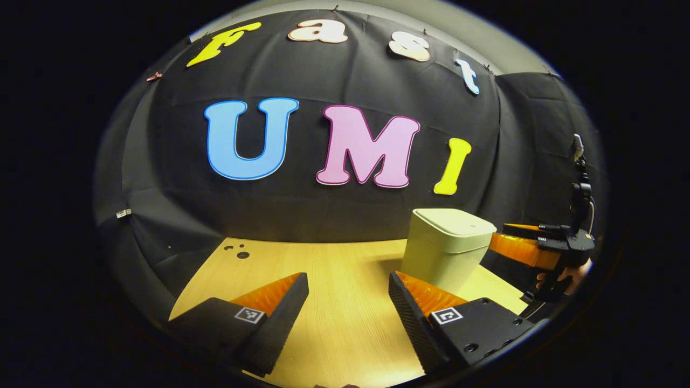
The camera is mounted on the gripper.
**Find the desktop garbage bin. Give the pixel, then the depth in cm. It may not be in the frame, in which case answer missing.**
<444, 250>, 31.0 cm

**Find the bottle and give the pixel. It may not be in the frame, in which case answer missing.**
missing

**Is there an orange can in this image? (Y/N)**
N.

